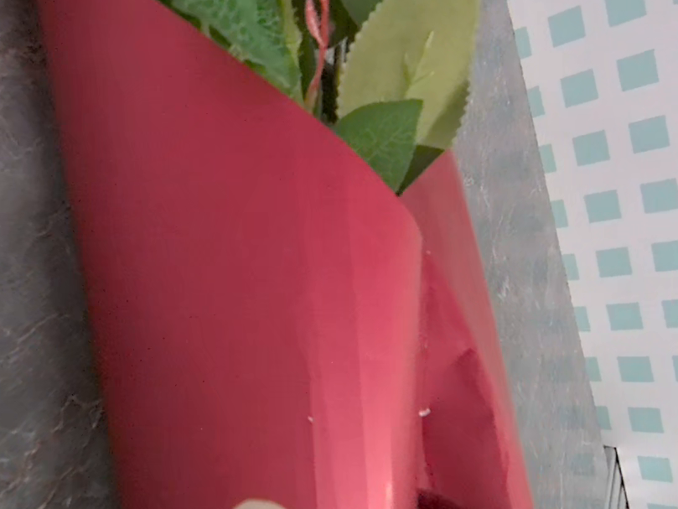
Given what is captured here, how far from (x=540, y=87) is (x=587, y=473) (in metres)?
0.375

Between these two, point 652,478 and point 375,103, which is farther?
point 652,478

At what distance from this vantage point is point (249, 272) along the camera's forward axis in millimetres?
120

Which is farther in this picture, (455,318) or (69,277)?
(455,318)

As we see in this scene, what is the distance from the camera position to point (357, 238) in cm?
13.0

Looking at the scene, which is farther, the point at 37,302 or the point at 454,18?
the point at 454,18

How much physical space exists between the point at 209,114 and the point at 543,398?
462 mm

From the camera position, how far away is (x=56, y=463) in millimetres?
124

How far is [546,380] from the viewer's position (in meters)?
0.530

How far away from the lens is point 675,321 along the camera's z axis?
26.84 inches

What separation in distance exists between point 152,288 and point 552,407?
0.478 metres

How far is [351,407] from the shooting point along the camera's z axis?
4.98 inches

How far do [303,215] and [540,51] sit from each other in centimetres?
60.8

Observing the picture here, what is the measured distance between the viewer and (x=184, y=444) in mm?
121

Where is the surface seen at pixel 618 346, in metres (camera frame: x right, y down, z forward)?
(0.304, 0.099, 0.714)

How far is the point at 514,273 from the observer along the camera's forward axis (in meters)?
0.494

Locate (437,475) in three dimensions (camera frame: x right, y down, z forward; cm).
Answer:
(2.5, 5.6, 16.0)

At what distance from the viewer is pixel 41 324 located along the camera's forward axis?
0.125 metres

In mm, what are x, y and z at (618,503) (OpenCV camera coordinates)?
(310, 270, 721)

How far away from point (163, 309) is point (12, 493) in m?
0.052

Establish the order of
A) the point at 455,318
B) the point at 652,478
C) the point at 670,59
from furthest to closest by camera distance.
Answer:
1. the point at 652,478
2. the point at 670,59
3. the point at 455,318

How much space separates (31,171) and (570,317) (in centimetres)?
61.0

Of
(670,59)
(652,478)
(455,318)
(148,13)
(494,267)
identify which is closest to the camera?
(148,13)
